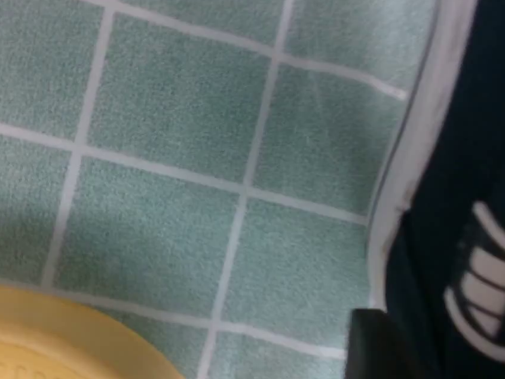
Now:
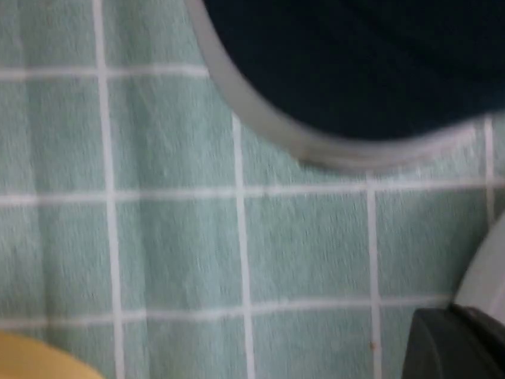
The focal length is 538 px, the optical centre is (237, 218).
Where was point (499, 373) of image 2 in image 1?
on the gripper
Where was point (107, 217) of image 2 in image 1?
[235, 209]
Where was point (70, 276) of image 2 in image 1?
[174, 266]
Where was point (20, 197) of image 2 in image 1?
[142, 162]
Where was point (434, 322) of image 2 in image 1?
on the gripper
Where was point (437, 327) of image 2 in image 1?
on the gripper
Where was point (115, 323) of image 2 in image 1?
[209, 331]
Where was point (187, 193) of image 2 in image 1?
[330, 208]
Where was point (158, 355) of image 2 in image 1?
out of view
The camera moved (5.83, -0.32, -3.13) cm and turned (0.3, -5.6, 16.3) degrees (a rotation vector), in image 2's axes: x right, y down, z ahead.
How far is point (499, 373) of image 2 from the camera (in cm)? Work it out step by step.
Match in image 1: it moves with the camera, so can't triangulate
Depth by eye ~ 9.3 cm
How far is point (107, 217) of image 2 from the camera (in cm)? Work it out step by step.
Match in image 1: (235, 209)
Lens distortion: small
Without the rotation = (235, 209) rotated by (-0.3, 5.6, -16.3) degrees = (285, 205)
Parallax in x = 285 - 107 = 178 px
Pixels from centre = 285 - 237 = 48 px
Depth = (focal length * move right - pixels from centre * move ahead) / parallax = (538 * 5.83 - 48 * (-3.13)) / 178 = (3136.54 - (-150.24)) / 178 = 3286.78 / 178 = 18.5 cm
